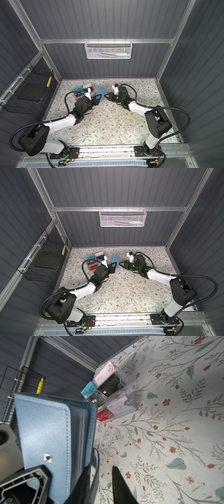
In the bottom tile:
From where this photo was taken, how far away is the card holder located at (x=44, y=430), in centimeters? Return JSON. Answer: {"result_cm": 8}
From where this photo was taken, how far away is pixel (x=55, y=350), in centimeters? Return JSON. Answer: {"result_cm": 53}
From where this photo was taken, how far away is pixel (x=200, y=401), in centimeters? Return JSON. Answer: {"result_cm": 19}
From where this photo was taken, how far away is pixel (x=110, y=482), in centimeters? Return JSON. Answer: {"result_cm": 31}
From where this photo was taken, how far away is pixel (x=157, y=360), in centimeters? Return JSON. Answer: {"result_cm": 28}
